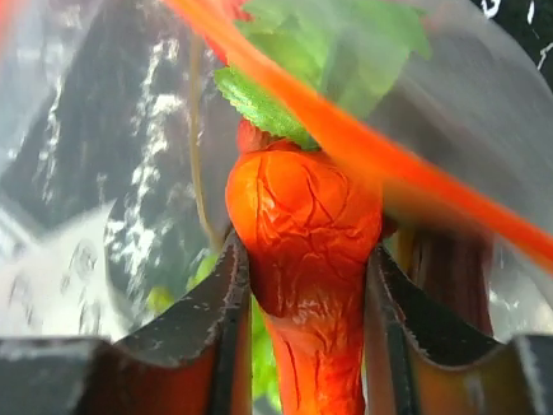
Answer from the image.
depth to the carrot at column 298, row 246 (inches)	4.9
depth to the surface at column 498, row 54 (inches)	9.5
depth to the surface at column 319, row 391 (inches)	5.6
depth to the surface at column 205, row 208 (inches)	14.8
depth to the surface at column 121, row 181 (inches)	16.7
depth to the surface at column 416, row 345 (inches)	2.9
